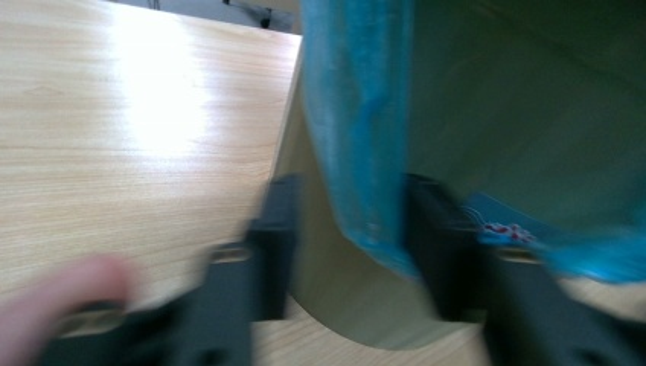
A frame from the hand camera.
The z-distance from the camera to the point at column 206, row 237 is 8 inches.
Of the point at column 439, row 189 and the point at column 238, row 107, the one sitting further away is the point at column 238, row 107.
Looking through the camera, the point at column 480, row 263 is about 3 inches away.
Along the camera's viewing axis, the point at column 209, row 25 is 17 inches out.
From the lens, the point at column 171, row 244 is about 8 inches away.
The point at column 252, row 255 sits 3 inches from the camera.
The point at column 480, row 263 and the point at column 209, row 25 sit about 18 inches from each other.
